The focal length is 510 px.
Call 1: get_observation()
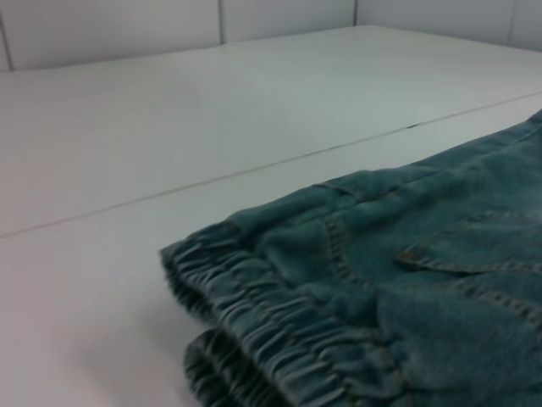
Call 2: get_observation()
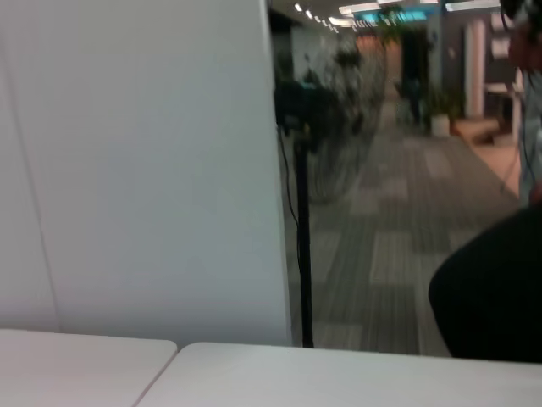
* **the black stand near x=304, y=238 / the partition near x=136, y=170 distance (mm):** 980
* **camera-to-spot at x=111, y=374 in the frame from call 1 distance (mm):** 256
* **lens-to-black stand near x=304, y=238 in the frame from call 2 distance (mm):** 1681
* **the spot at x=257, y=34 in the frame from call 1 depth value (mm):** 1101
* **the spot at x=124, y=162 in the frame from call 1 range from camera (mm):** 501
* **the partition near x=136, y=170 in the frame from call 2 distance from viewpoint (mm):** 768
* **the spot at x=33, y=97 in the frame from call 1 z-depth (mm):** 723
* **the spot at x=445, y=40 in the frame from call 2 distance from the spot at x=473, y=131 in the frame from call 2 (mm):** 1010
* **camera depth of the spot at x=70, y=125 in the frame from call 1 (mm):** 608
